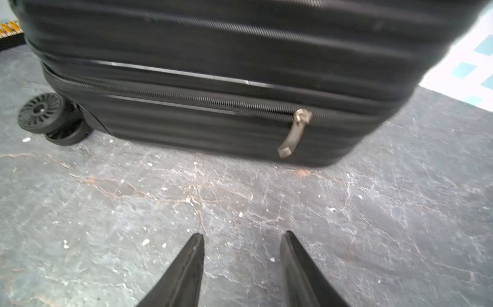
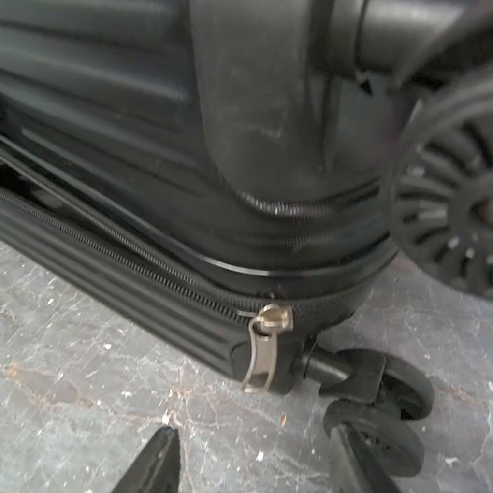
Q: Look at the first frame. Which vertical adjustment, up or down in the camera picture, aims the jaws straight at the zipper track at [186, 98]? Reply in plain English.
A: Aiming the end effector at the zipper track at [186, 98] requires, in the camera image, a move up.
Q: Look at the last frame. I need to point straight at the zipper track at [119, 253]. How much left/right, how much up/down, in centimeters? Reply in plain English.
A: Getting the TCP in line with the zipper track at [119, 253] takes 6.9 centimeters to the left and 2.2 centimeters up.
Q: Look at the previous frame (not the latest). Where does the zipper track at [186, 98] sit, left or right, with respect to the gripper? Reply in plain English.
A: Relative to the gripper, the zipper track at [186, 98] is on the left.
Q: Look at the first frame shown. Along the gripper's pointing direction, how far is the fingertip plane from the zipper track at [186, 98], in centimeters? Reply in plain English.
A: The approach depth from the fingertips to the zipper track at [186, 98] is about 8.3 centimeters.
